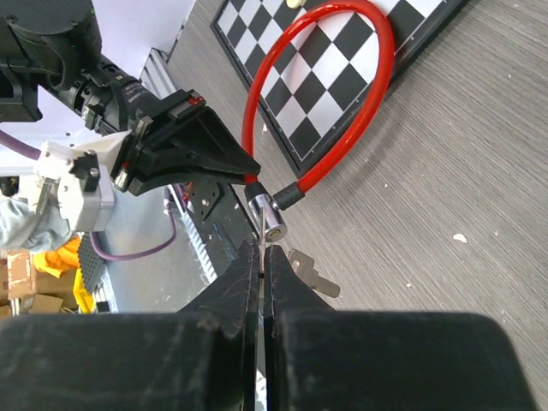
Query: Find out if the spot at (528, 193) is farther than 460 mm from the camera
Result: No.
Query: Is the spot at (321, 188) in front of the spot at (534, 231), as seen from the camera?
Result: No.
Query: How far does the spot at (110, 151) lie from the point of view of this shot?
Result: 279 mm.
